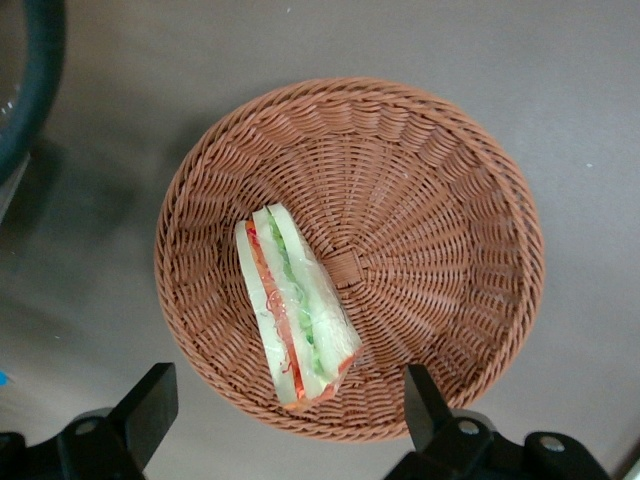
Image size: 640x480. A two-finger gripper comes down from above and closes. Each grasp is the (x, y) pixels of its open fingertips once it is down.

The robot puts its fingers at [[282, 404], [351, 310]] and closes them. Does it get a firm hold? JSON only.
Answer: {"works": true}

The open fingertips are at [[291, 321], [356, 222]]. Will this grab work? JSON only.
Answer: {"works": false, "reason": "finger_hits_object"}

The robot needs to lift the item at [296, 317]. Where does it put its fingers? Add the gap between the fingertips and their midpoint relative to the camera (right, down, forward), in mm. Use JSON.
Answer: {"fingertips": [[259, 370], [364, 341]], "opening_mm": 76, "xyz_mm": [-8, 75, 264]}

